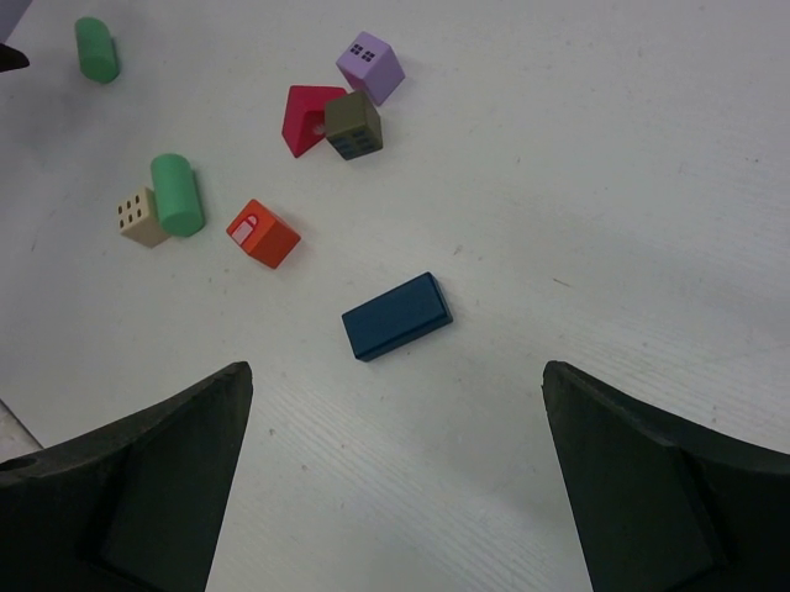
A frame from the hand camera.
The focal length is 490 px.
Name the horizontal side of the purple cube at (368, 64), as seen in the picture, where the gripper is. right
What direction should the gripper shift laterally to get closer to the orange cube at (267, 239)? left
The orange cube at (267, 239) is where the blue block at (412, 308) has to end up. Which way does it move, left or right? left
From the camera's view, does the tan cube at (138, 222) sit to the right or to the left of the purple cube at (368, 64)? left
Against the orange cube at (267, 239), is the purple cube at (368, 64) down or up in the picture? up
